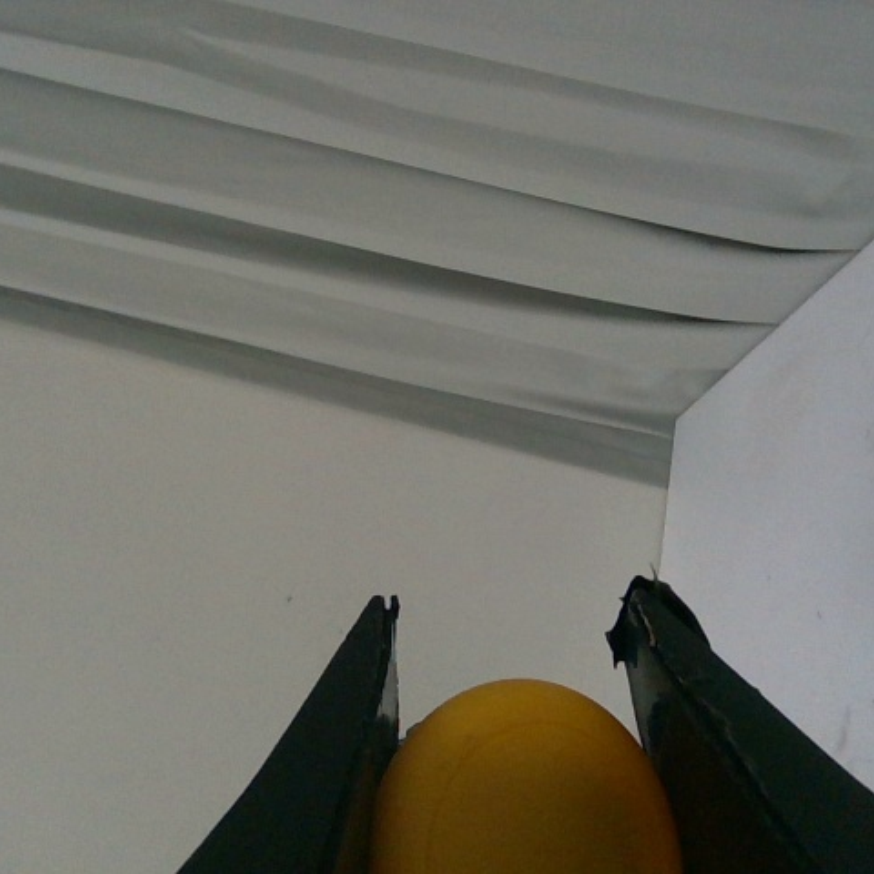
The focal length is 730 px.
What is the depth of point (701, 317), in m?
0.698
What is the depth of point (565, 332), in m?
0.751
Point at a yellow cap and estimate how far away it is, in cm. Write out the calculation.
Location: (523, 783)
Opposite edges: (385, 776), (656, 776)
Apparent size = 656 - 385 = 271 px
Actual size: about 3.1 cm
Distance = focal length * actual size / apparent size = 730 * 3.1 / 271 = 8.4 cm
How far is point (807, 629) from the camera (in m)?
0.558
